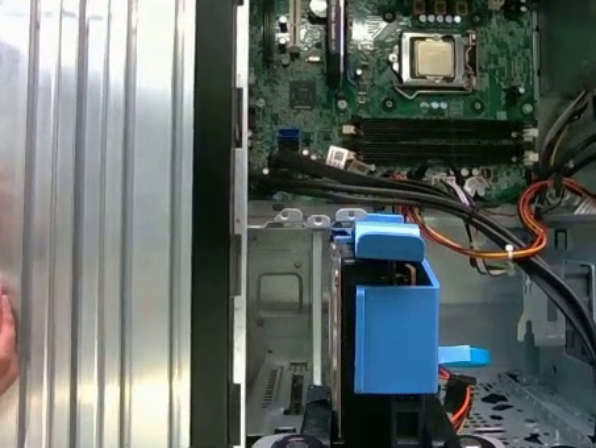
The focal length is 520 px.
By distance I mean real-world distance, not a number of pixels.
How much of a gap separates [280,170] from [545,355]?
260mm

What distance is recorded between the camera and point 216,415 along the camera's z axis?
26.6cm

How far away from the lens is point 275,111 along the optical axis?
1.383 ft

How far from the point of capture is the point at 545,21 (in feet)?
1.361

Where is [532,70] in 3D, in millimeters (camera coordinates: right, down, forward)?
(198, -130, 417)

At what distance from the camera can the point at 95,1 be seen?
1.456 feet

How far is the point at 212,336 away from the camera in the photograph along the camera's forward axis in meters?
0.266

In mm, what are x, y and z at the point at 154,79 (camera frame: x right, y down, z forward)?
(-119, -121, 441)

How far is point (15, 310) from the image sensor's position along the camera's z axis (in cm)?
44.5

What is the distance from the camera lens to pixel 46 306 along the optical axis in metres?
0.444

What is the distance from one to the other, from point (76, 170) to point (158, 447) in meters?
0.236

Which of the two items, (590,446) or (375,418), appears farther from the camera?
(590,446)

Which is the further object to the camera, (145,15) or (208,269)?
(145,15)

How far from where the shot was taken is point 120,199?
0.442 metres

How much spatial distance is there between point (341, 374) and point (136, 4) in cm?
41.2

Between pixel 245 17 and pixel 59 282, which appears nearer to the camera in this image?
pixel 245 17

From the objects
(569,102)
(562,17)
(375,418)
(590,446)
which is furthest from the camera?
(569,102)

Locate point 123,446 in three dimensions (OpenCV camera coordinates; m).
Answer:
(-0.142, 0.181, 0.446)

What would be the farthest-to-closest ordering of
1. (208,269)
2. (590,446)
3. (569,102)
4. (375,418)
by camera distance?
1. (569,102)
2. (590,446)
3. (208,269)
4. (375,418)

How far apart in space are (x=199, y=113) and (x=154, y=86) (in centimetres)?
19.6

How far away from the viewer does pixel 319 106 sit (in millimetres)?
422

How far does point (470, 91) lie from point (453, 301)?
177 millimetres

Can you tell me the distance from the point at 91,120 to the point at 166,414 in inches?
9.80
